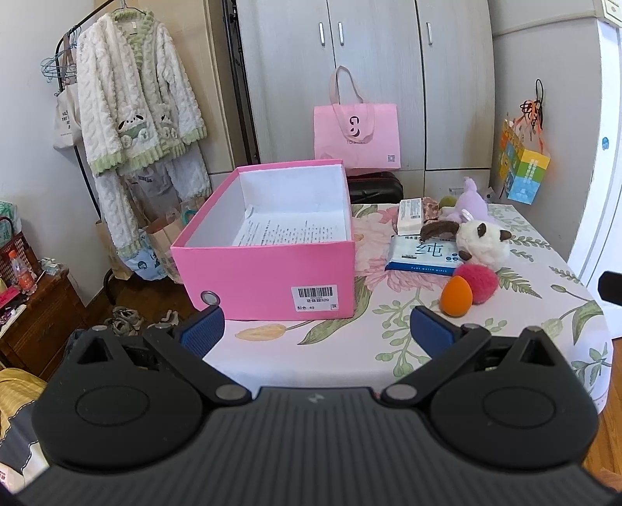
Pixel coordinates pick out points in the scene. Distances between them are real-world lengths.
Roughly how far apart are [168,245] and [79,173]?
73.0cm

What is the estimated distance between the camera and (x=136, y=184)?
136.6 cm

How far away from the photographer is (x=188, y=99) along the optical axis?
3.381ft

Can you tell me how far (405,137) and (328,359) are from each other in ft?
3.459

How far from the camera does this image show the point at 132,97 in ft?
2.597

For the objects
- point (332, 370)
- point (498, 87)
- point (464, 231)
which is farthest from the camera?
point (498, 87)

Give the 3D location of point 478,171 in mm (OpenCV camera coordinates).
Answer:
(762, -317, 1168)

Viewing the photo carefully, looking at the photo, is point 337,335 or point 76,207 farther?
point 76,207

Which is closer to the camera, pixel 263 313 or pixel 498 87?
pixel 263 313

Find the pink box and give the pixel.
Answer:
(268,249)

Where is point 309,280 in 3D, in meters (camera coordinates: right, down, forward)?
(-0.005, 0.043, 0.308)

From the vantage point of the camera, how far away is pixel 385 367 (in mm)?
274

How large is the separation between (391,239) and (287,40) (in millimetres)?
924

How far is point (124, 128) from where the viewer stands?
0.797 meters

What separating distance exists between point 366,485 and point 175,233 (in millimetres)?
1235

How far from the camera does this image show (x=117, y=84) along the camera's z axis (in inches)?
28.68

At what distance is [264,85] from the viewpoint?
1030 millimetres

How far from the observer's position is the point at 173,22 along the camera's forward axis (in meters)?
0.931
